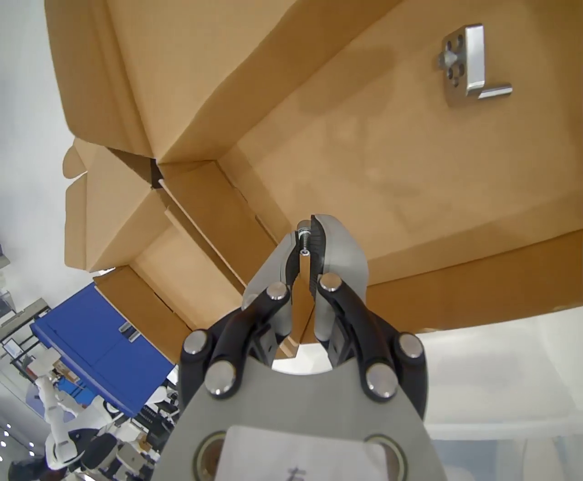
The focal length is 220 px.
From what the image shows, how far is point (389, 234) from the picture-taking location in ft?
0.66

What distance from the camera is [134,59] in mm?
156

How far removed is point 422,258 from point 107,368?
1363 mm

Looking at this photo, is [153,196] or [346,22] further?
[153,196]

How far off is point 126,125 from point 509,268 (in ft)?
1.05

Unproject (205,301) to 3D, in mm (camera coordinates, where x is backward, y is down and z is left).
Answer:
(-380, 126, 168)

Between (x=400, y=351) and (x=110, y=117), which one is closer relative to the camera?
(x=400, y=351)

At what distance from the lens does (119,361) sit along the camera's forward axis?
947 mm

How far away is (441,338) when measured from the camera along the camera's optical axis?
250mm

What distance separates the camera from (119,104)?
0.16m

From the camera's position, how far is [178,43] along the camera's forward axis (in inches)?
5.22

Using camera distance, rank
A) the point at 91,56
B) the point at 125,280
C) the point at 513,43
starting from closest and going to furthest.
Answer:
the point at 513,43 < the point at 91,56 < the point at 125,280

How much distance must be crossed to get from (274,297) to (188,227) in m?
0.15

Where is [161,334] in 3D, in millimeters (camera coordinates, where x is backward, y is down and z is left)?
(-407, 203, 272)

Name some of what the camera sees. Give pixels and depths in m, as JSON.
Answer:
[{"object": "small screw", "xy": [304, 237], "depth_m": 0.125}, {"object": "bent metal bracket", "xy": [473, 63], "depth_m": 0.114}]

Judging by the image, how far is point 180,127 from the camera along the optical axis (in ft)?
0.49

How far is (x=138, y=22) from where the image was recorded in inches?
5.68

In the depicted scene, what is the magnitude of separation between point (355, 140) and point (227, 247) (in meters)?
0.14
